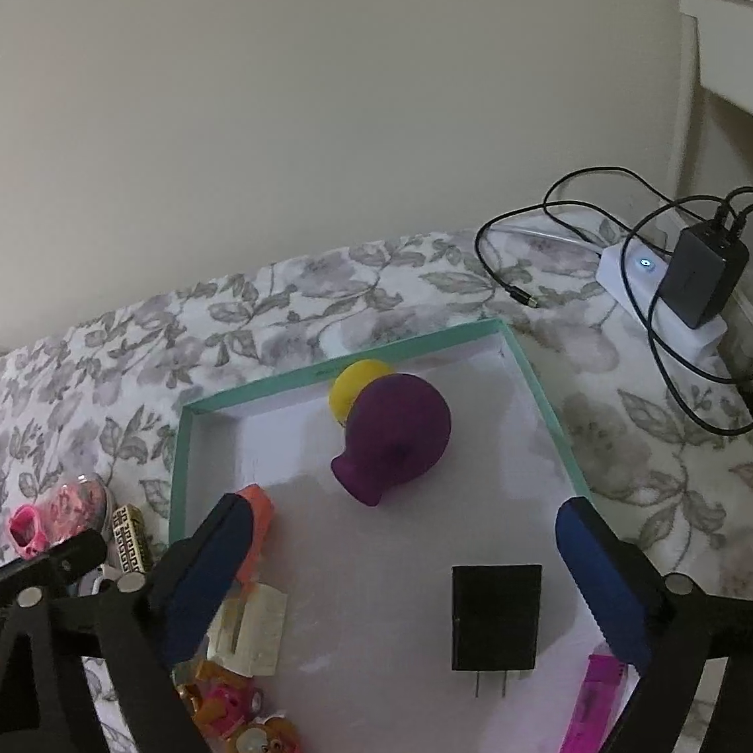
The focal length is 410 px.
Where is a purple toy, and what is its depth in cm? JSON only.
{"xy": [399, 423], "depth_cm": 19.6}
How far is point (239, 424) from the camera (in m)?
0.27
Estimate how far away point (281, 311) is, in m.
0.34
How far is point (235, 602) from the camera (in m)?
0.17
